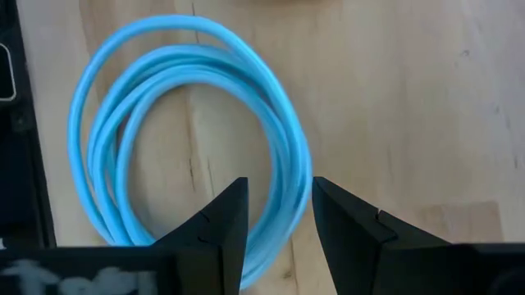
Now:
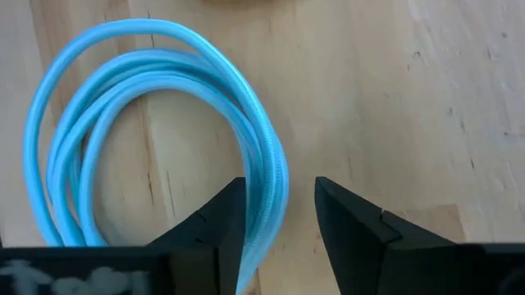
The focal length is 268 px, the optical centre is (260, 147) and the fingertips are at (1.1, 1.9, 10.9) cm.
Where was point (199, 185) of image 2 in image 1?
[238, 174]
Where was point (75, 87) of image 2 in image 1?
[117, 75]
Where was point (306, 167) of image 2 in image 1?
[338, 158]
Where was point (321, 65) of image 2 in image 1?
[364, 62]
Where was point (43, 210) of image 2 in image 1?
[87, 195]
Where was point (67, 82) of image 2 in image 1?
[111, 69]
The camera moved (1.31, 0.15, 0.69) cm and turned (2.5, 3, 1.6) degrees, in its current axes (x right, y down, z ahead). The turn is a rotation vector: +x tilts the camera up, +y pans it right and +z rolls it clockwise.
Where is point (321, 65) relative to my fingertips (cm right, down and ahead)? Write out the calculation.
Same point in image 1: (364, 62)
Lens distortion: small
Corrected for the turn = (364, 62) rotated by (-2.5, -3, -1.6) degrees = (345, 74)
Parallax in x = 345 - 321 = 24 px
Pixels from centre = 345 - 260 = 85 px
Depth = (focal length * move right - pixels from centre * move ahead) / parallax = (268 * 1.31 - 85 * 0.69) / 24 = (351.08 - 58.65) / 24 = 292.43 / 24 = 12.2 cm
Right of the camera = (x - centre x) * depth / focal length = (321 - 260) * 12.2 / 268 = 2.8 cm
Down from the camera = (y - centre y) * depth / focal length = (65 - 147) * 12.2 / 268 = -3.7 cm
Offset = (right, down, depth) - fingertips = (2.8, -3.7, 12.2) - (1.1, 1.9, 10.9) = (1.7, -5.6, 1.3) cm
Between the fingers? no
